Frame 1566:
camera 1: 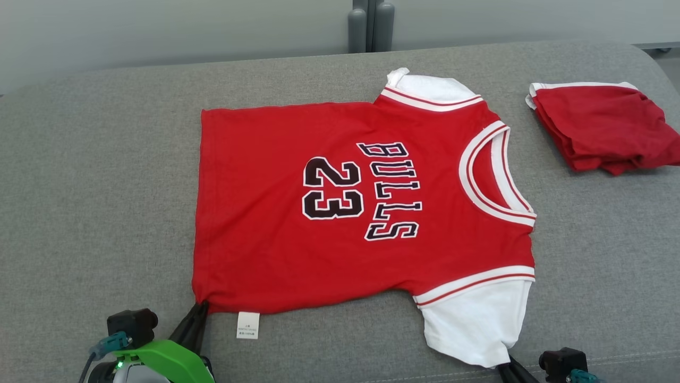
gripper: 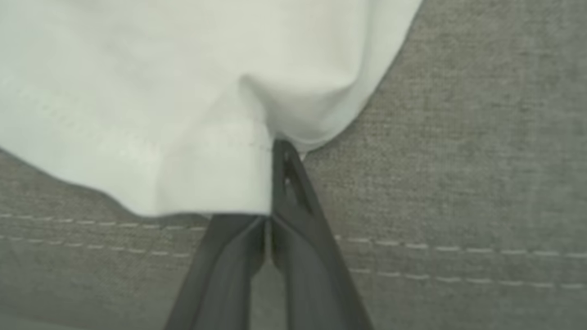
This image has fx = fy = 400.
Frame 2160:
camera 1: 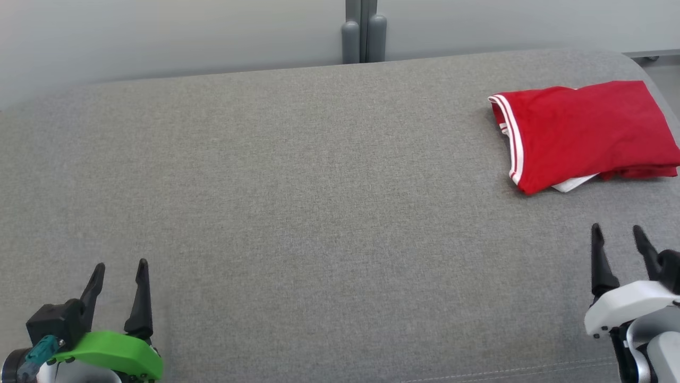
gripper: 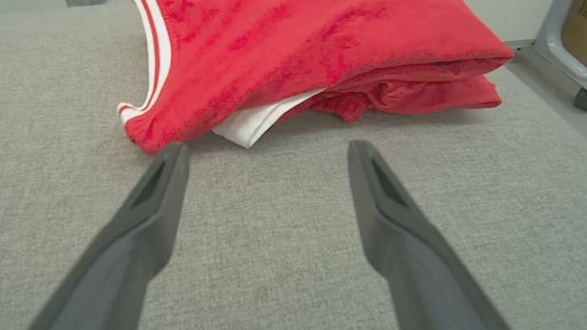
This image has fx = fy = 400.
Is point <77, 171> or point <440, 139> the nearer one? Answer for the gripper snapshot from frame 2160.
point <77, 171>
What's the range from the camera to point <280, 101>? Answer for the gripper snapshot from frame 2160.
0.222 metres
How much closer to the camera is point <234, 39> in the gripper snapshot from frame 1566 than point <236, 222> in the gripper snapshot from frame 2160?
0.125 metres
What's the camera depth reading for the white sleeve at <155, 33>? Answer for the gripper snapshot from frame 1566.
0.087 metres
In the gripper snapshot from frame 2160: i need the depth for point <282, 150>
0.246 metres
